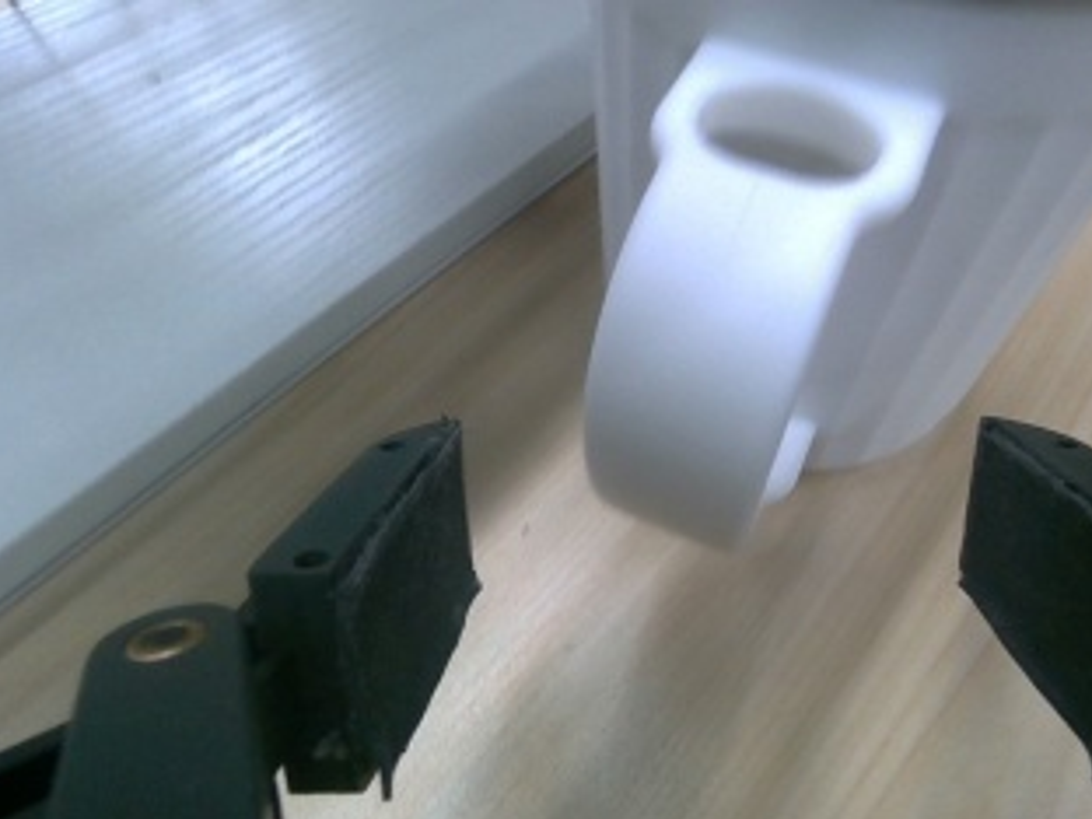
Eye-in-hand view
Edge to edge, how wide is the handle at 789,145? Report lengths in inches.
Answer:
0.8 inches
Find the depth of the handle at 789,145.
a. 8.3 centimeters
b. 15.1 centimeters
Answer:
a
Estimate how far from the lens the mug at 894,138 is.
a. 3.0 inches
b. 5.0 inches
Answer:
a
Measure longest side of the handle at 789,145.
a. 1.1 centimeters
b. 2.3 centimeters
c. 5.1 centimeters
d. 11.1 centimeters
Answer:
c
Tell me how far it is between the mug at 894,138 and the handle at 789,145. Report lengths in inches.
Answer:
0.5 inches
